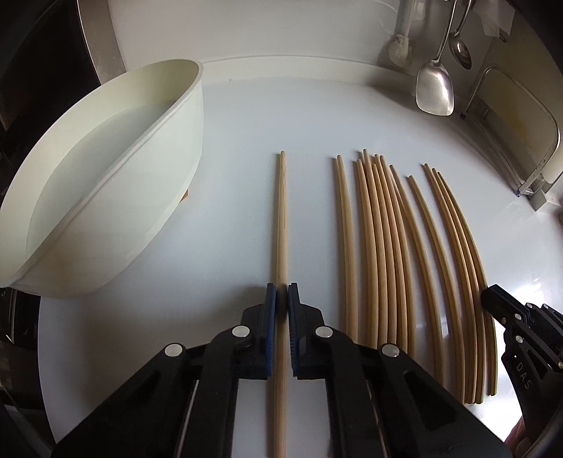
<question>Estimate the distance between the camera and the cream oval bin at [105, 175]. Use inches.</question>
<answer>2.7 inches.</answer>
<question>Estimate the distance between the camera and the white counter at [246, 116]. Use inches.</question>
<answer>8.7 inches.</answer>
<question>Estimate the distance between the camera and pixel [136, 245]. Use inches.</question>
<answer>4.7 inches.</answer>
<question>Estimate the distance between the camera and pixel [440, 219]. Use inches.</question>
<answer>6.3 inches.</answer>
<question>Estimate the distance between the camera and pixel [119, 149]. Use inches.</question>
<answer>6.5 inches.</answer>
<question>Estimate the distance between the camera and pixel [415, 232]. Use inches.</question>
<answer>5.9 inches.</answer>
